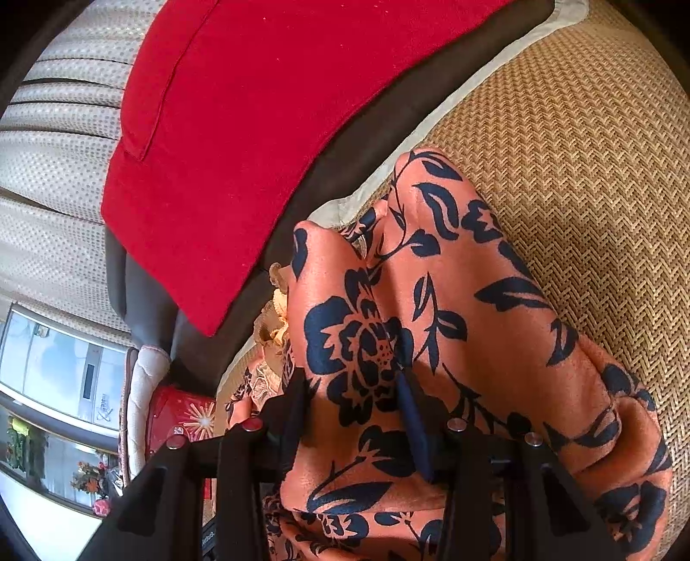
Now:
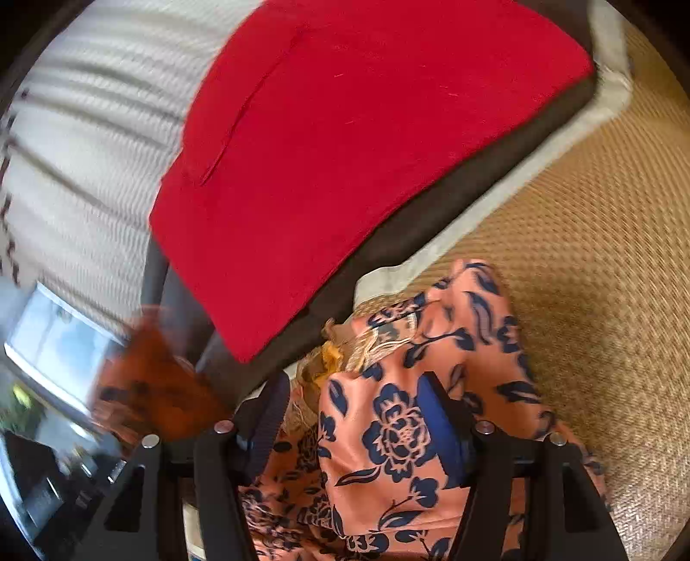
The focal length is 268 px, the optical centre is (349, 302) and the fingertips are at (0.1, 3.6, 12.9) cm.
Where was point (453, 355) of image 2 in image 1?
[414, 267]
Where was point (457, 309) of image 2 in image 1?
[408, 209]
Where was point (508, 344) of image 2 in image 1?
[483, 231]
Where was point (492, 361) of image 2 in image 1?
[466, 259]
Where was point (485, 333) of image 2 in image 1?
[450, 225]
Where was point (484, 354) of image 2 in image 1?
[454, 253]
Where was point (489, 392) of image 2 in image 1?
[469, 302]
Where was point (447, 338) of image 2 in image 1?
[404, 249]
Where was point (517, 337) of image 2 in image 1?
[493, 222]
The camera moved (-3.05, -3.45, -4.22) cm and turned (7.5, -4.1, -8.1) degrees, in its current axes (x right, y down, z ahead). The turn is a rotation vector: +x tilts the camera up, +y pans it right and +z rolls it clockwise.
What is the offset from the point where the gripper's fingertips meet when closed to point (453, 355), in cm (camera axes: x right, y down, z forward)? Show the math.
Match in image 1: (414, 267)
Lens distortion: too large to triangulate
Depth: about 18.9 cm
Right of the camera: about 7.9 cm
Down from the camera: about 4.0 cm
Offset = (right, down, depth) - fingertips = (7.9, 4.0, 18.9) - (0.1, 3.6, 12.9) = (7.8, 0.4, 6.0) cm
Between the fingers? no
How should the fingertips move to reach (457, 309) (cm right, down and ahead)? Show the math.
Match in image 1: (408, 209)
Lens distortion: too large to triangulate
Depth: about 19.3 cm
Right of the camera: about 8.3 cm
Down from the camera: about 0.5 cm
Offset = (right, down, depth) - fingertips = (8.3, 0.5, 19.3) - (0.1, 3.6, 12.9) = (8.2, -3.1, 6.4) cm
Between the fingers? no
